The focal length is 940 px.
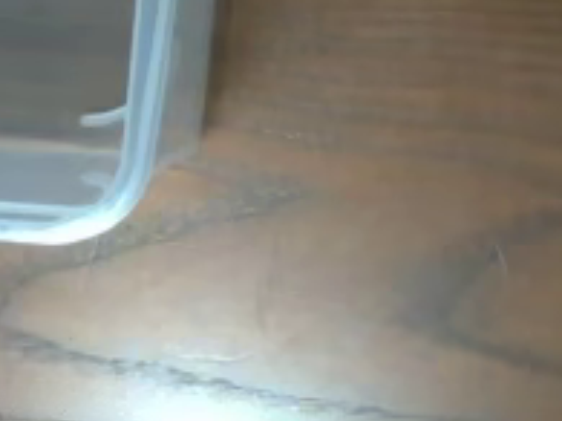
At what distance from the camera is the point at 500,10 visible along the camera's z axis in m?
0.267

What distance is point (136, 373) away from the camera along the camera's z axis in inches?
11.64

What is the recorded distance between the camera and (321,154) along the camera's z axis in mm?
279

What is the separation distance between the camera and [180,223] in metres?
0.288

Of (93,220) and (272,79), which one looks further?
(272,79)

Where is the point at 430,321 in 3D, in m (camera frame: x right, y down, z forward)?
(0.045, 0.033, 0.280)

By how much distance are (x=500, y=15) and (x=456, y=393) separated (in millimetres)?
113

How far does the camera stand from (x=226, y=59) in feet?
0.919

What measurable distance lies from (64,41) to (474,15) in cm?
12.3

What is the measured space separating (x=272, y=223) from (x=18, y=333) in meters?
0.088

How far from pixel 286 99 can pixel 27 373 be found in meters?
0.118

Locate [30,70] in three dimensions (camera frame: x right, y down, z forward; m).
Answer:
(-0.076, -0.043, 0.289)

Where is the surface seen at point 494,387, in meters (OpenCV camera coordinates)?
(0.064, 0.053, 0.280)

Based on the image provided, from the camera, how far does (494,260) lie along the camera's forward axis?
10.84 inches

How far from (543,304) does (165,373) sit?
4.59 inches

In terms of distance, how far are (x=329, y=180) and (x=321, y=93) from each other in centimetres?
2.6

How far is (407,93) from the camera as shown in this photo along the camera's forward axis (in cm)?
27.3

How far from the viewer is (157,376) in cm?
29.5

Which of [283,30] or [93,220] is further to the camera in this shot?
[283,30]

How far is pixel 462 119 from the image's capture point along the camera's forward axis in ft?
0.892
